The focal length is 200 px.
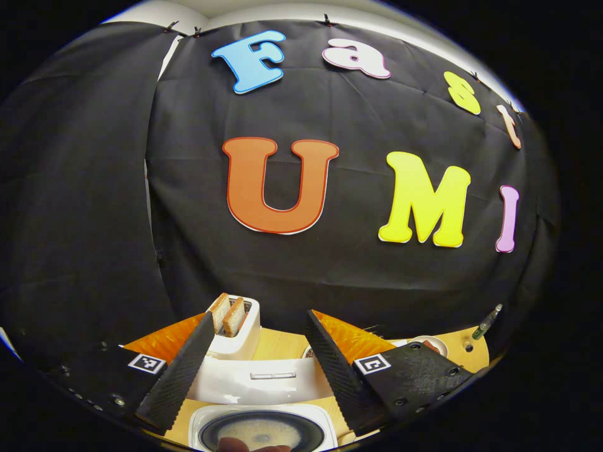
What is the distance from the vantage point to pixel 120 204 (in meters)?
0.388

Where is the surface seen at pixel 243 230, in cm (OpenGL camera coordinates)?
(-16.4, -1.5, -55.1)

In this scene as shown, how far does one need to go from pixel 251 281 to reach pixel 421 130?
74.1cm

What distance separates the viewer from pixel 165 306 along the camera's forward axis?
0.554 m

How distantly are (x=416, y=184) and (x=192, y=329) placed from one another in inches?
24.01

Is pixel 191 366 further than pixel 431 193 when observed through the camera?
No

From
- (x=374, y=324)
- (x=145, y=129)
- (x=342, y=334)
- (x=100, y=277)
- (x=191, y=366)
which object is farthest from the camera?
(x=374, y=324)

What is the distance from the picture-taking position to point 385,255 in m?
0.548

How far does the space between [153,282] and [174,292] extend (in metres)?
0.106

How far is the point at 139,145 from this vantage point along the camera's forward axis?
0.399 meters

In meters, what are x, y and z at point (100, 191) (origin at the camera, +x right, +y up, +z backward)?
(-0.527, 0.114, -0.322)

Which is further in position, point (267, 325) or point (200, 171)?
point (267, 325)

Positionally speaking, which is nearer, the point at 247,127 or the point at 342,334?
the point at 342,334

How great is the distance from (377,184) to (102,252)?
80.9cm

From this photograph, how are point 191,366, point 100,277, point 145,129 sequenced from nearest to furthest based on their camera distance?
point 191,366 → point 100,277 → point 145,129

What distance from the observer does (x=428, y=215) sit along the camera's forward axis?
51.6cm

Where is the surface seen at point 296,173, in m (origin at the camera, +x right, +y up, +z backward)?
(-0.011, 0.159, -0.519)

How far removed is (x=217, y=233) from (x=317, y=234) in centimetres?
29.2

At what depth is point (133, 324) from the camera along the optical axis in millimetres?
427

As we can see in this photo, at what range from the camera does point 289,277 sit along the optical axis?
0.565 metres

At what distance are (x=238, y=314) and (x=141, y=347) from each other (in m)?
0.359

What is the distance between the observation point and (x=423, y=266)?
544 millimetres

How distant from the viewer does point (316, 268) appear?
560 millimetres
